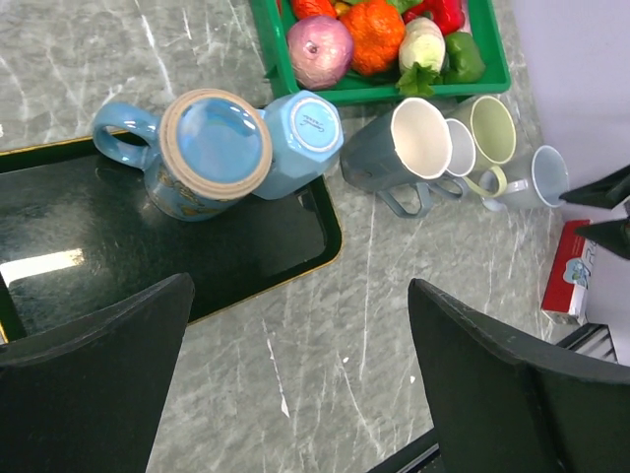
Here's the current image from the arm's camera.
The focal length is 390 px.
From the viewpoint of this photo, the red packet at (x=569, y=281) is 63 cm away.
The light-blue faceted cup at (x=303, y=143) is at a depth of 32 cm.
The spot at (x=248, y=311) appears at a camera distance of 40 cm.
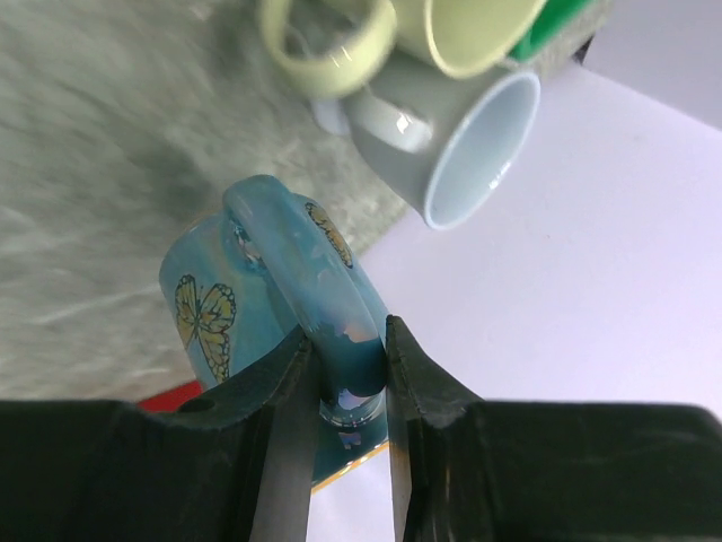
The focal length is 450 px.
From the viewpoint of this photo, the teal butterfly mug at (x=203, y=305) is 17 cm away.
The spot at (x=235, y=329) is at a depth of 16 cm.
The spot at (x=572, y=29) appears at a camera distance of 44 cm.
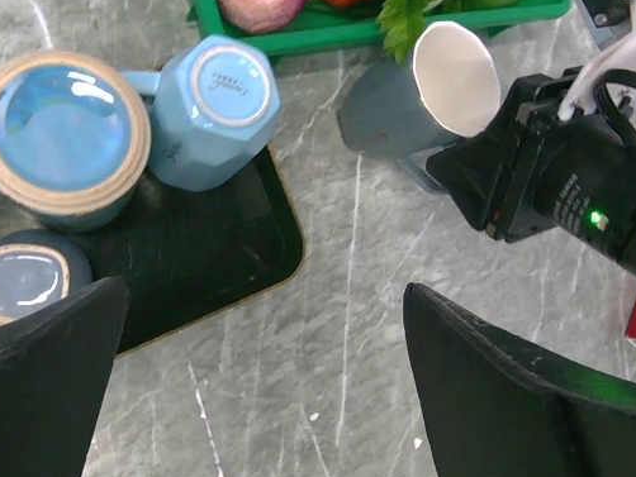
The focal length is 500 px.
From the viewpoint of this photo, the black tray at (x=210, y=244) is 38 cm away.
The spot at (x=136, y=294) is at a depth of 35 cm.
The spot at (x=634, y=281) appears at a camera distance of 60 cm.
